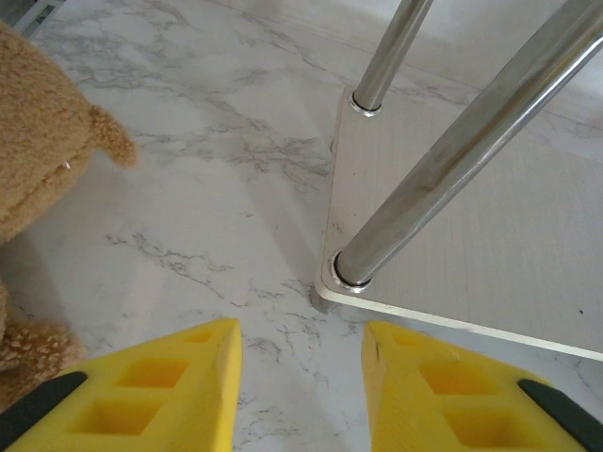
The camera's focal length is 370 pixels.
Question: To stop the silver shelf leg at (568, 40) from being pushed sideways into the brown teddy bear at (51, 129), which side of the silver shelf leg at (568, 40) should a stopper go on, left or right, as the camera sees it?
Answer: left

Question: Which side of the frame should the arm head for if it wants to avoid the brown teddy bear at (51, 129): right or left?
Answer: right

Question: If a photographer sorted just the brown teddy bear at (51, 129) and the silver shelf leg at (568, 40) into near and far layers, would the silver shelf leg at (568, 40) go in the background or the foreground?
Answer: the foreground

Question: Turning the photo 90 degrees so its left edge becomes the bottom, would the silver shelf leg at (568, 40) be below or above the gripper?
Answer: above

